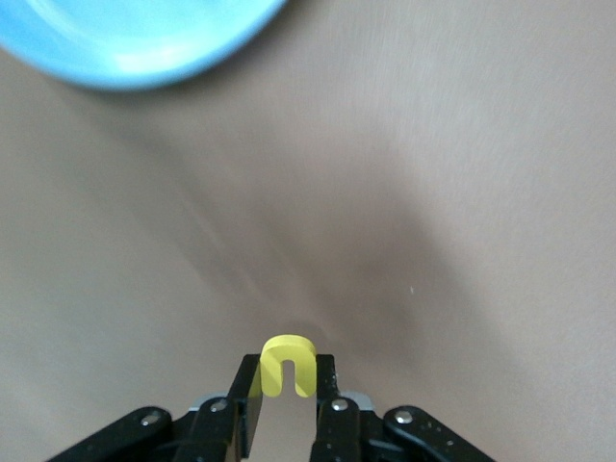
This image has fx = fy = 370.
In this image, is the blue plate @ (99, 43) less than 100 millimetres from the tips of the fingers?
No
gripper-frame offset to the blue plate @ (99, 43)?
Left by 84 millimetres, then up by 147 millimetres, then forward by 13 millimetres
